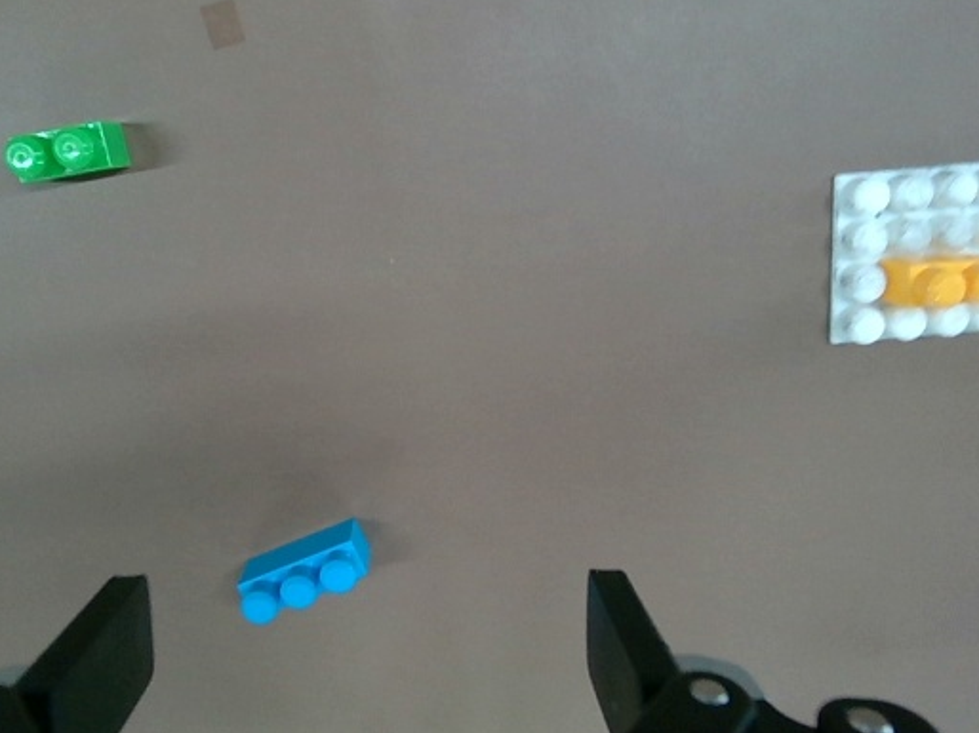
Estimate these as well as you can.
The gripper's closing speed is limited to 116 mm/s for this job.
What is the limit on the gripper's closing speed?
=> The gripper's closing speed is limited to 116 mm/s.
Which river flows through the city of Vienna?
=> The Danube
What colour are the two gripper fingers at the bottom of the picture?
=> Black
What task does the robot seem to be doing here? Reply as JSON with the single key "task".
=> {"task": "picking up toy bricks and placing them on a studded plate"}
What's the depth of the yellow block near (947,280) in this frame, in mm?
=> 494 mm
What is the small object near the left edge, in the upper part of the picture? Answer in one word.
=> Brick
